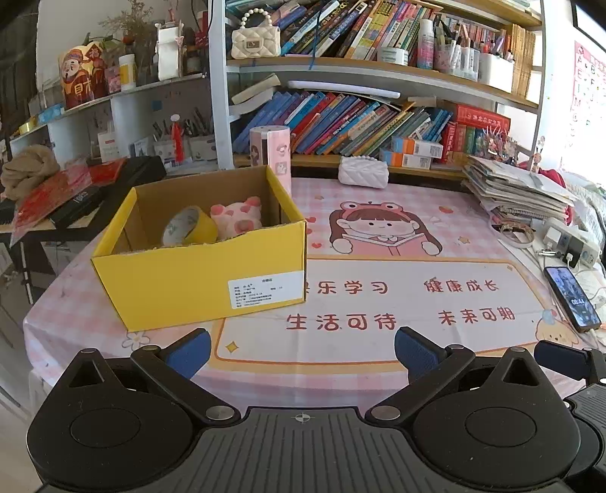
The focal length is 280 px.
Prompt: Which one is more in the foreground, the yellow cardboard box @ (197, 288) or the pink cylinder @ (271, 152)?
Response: yellow cardboard box

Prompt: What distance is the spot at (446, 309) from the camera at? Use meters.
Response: 0.352

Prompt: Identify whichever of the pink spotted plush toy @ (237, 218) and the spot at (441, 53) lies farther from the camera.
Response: spot at (441, 53)

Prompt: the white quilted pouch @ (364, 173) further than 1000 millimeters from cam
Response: No.

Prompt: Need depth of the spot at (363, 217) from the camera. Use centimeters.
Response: 55.8

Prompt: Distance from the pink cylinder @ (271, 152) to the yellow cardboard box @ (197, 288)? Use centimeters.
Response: 33.0

